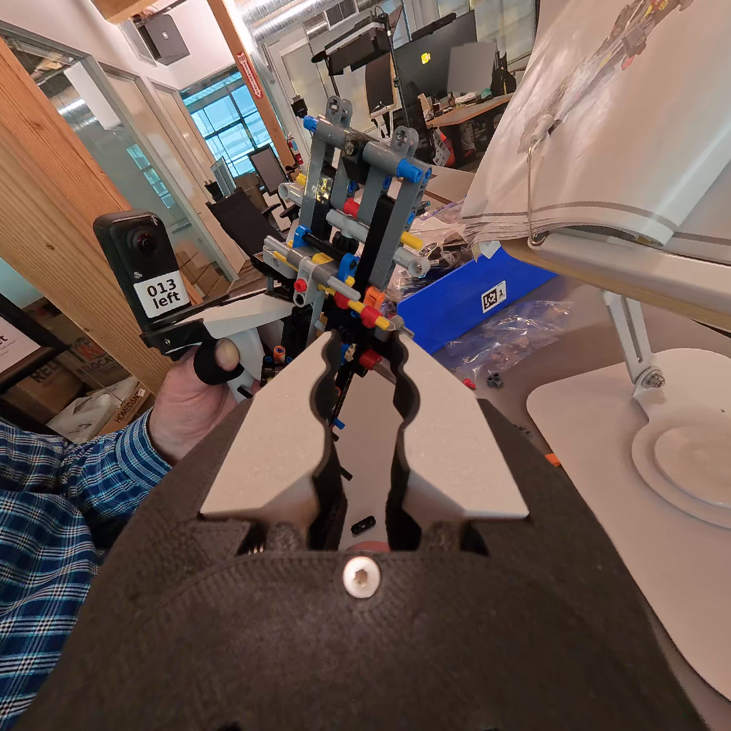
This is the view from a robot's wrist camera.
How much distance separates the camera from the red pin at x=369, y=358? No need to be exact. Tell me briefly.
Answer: I'd estimate 158 millimeters.
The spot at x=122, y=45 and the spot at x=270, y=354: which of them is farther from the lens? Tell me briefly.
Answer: The spot at x=122, y=45 is deeper.
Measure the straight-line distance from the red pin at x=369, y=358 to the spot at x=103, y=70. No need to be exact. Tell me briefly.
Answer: About 5238 millimeters, straight-line.
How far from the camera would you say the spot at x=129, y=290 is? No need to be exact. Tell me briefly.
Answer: 243 millimeters or so.
